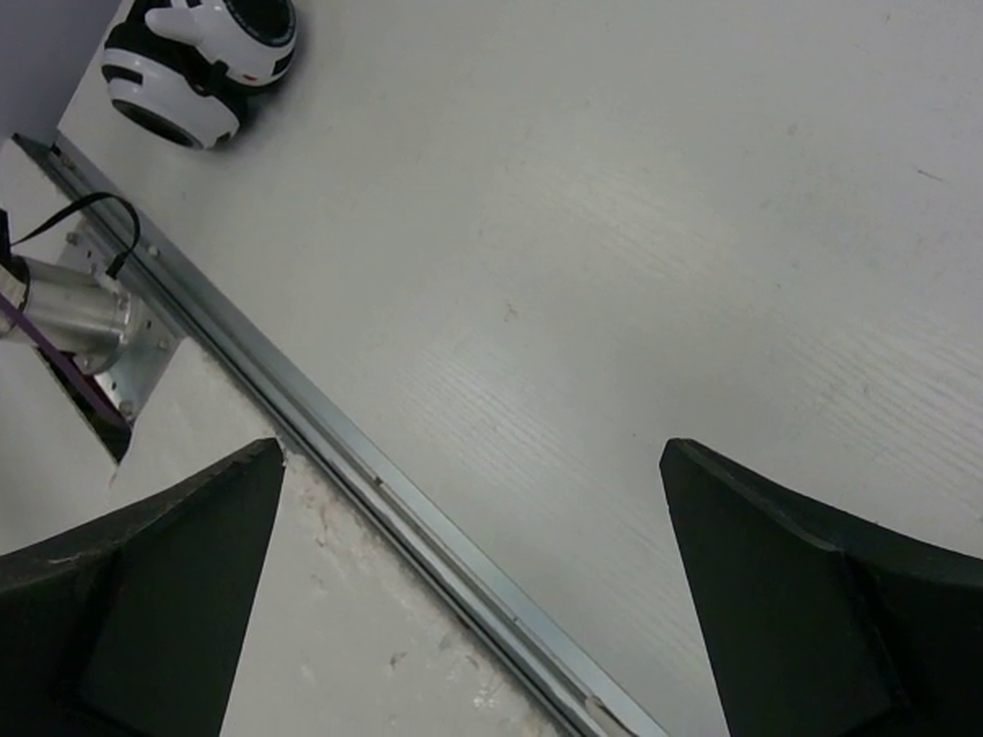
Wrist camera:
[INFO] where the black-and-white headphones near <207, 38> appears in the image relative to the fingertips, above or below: above
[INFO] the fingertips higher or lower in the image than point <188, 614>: higher
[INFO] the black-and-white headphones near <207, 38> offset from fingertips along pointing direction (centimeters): 35.3
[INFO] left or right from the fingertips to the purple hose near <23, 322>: left
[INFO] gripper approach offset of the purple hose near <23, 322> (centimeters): 23.7
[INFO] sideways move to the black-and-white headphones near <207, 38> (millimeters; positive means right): -174
